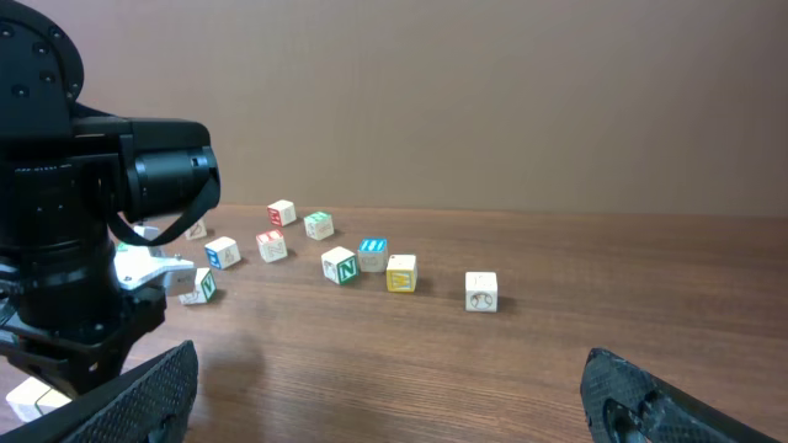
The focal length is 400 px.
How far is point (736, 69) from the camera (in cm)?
47.6
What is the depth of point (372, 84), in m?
0.591
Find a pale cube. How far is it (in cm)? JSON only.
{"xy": [480, 281], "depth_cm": 39.8}
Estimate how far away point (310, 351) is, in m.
0.371
